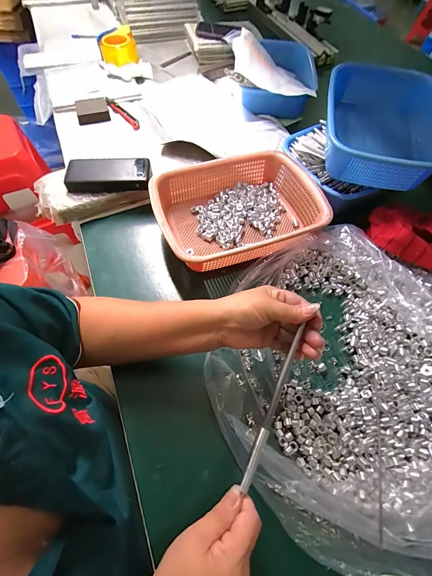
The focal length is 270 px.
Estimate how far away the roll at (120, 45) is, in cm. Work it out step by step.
Endpoints: (120, 25), (131, 64)
Real size ≈ 12.3 cm
Size in the image = √((131 − 120)² + (64 − 25)²) = 41 px
Depth = focal length × real size ÷ size in the image = 270 × 12.3 ÷ 41 = 81.0 cm
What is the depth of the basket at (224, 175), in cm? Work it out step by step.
Endpoints: (160, 229), (320, 189)
Real size ≈ 30.8 cm
Size in the image = √((320 − 160)² + (229 − 189)²) = 165 px
Depth = focal length × real size ÷ size in the image = 270 × 30.8 ÷ 165 = 50.4 cm
